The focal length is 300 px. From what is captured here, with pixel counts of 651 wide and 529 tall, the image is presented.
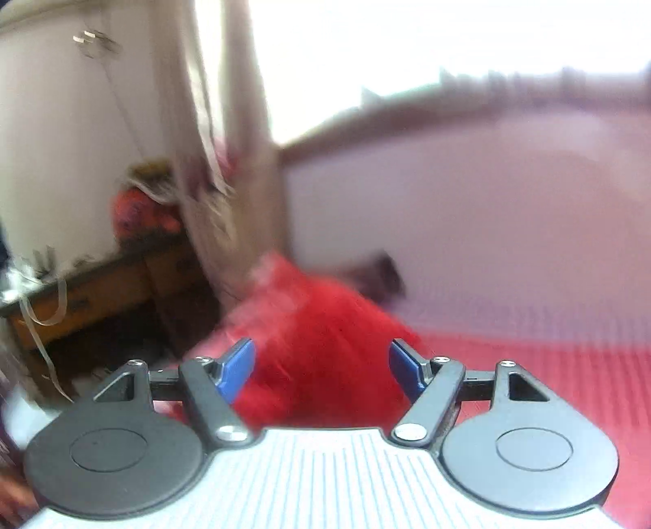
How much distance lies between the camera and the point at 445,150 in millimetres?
452

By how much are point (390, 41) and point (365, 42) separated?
0.222 ft

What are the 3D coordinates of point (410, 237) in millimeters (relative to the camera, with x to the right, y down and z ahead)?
(171, -62, 558)

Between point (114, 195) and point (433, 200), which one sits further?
point (114, 195)

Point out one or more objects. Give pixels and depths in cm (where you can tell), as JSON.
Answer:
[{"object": "jacket", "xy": [317, 326]}, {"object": "wooden desk", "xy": [102, 285], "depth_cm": 79.0}]

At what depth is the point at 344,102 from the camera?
1.995 ft

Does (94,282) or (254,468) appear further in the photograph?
(94,282)

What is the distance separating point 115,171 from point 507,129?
1431 millimetres

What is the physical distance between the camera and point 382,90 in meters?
0.512

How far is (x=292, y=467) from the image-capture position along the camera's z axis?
0.144 feet

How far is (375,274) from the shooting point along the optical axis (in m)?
0.615

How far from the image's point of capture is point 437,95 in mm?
422

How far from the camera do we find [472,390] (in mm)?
78

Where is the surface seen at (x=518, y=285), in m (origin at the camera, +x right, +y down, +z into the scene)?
(0.331, 0.026, 0.429)

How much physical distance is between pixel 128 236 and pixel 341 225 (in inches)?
29.19

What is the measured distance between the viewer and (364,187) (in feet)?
1.951

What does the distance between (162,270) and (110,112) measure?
33.27 inches

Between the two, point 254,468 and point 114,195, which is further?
point 114,195
